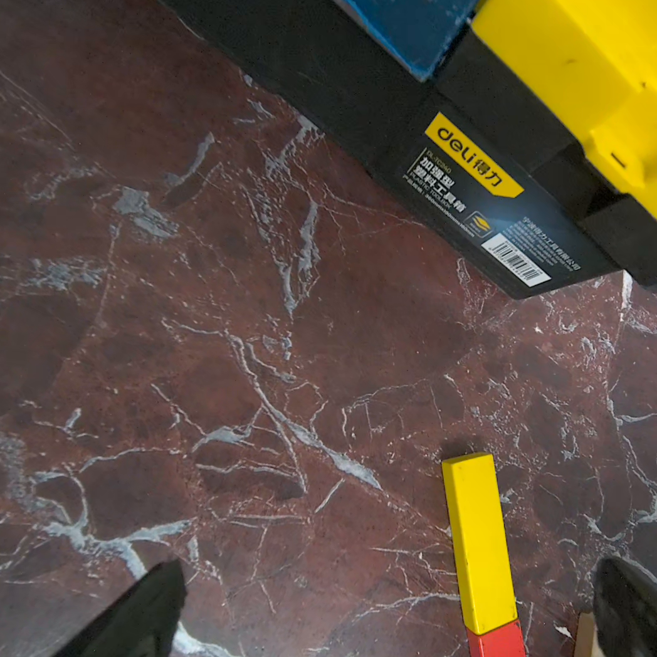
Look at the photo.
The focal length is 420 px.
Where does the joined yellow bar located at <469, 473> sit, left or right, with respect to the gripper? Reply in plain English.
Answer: It's right for the joined yellow bar located at <469, 473>.
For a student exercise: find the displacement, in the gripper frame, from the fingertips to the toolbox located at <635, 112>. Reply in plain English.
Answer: 3.4 inches to the right, 3.5 inches up and 3.9 inches forward.
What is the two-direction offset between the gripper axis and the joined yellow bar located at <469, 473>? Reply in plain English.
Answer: The alignment correction needed for the joined yellow bar located at <469, 473> in the gripper's own frame is 1.9 inches to the right and 3.6 inches down.
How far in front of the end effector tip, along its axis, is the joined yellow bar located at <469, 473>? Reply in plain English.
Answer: 5.1 inches ahead.
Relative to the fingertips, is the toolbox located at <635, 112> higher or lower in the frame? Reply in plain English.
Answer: The toolbox located at <635, 112> is higher in the frame.
